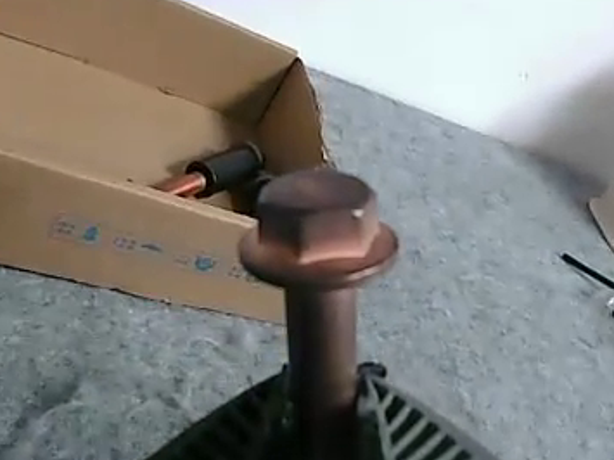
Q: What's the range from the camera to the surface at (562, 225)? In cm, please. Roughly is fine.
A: About 57 centimeters
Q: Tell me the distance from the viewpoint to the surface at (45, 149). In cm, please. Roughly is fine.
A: About 34 centimeters
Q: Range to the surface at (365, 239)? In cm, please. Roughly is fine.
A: About 10 centimeters
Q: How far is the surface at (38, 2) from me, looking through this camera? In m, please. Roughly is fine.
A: About 0.37 meters
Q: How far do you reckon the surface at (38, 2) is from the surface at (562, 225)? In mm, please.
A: About 383 millimeters
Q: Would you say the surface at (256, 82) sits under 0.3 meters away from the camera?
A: No
